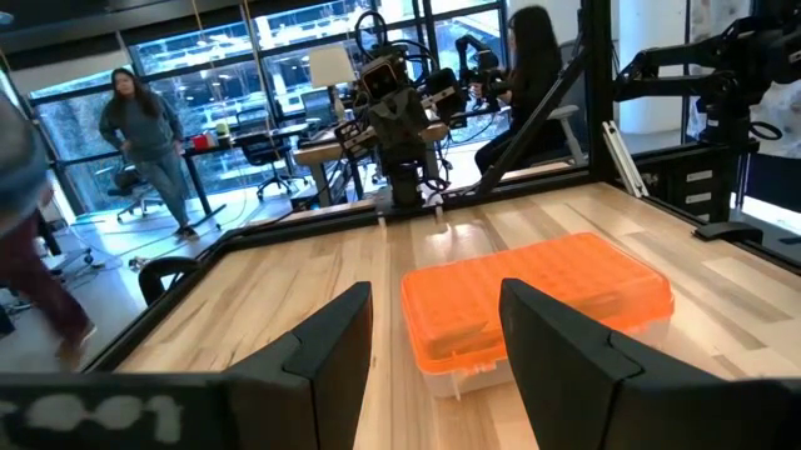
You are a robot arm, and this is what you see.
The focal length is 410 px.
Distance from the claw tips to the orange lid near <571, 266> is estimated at 28.4 centimeters.
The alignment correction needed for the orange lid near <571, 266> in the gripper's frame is 13.7 centimeters to the right and 9.8 centimeters down.
